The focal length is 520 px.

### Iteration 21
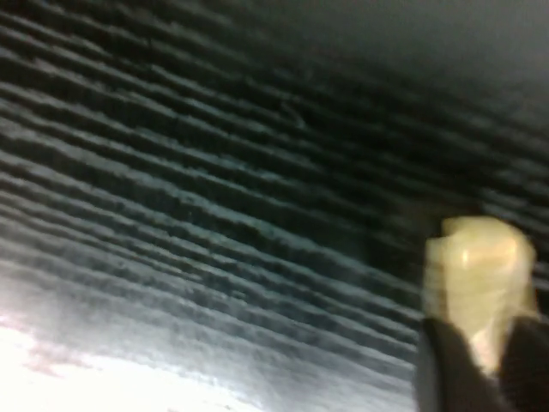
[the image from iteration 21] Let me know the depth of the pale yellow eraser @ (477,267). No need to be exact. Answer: roughly 13 centimeters
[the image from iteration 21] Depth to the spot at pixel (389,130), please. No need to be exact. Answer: roughly 13 centimeters

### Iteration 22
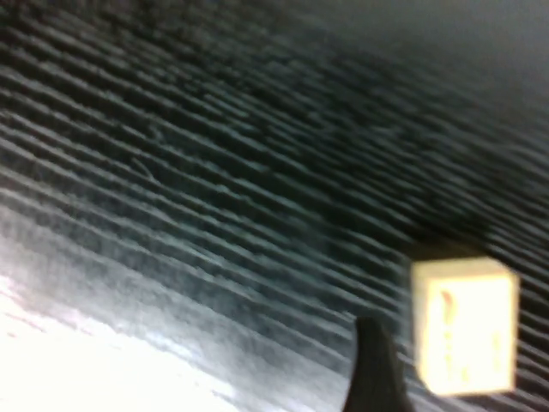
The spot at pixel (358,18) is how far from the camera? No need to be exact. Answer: roughly 13 centimeters
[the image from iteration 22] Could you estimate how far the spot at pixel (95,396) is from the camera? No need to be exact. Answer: roughly 16 centimeters

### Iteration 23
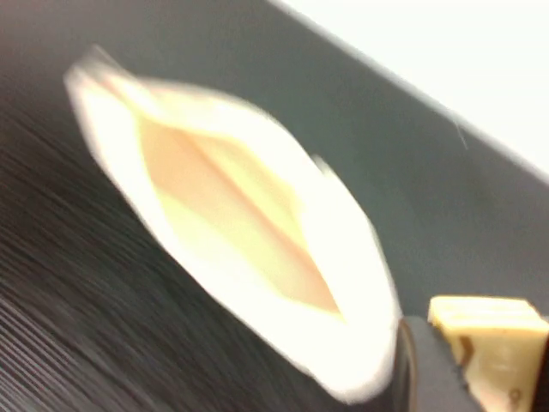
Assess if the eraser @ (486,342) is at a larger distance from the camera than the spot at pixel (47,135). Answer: no
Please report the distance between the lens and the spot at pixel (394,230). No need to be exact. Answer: roughly 37 centimeters
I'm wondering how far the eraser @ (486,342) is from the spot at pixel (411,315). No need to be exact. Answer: roughly 25 centimeters
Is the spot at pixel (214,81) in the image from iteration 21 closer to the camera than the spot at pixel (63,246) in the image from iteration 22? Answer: yes
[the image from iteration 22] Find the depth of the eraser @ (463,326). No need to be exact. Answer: roughly 14 centimeters

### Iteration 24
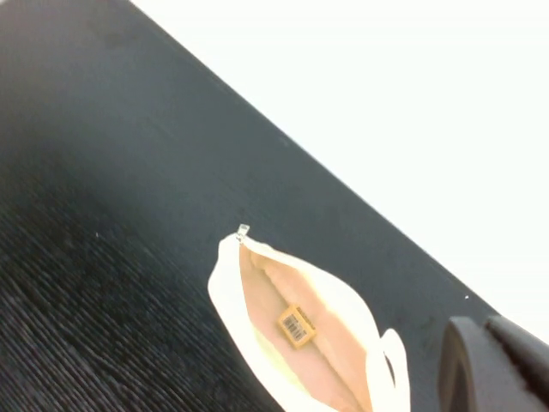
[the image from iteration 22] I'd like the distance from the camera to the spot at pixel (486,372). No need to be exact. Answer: roughly 14 centimeters
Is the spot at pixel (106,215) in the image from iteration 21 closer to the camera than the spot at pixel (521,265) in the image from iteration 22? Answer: yes
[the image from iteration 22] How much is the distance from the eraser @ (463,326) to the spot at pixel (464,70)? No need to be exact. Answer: roughly 7 centimeters
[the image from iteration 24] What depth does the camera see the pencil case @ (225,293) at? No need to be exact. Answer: roughly 48 centimeters
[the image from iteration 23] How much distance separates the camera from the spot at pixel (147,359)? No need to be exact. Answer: roughly 35 centimeters
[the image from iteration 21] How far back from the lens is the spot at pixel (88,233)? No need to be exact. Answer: roughly 13 centimeters
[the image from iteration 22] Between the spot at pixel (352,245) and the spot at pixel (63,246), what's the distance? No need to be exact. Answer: roughly 8 centimeters
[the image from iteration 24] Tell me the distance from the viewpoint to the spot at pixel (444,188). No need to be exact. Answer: roughly 52 centimeters
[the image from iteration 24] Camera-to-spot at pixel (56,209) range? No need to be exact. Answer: roughly 50 centimeters
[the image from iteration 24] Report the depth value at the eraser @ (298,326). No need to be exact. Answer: roughly 45 centimeters
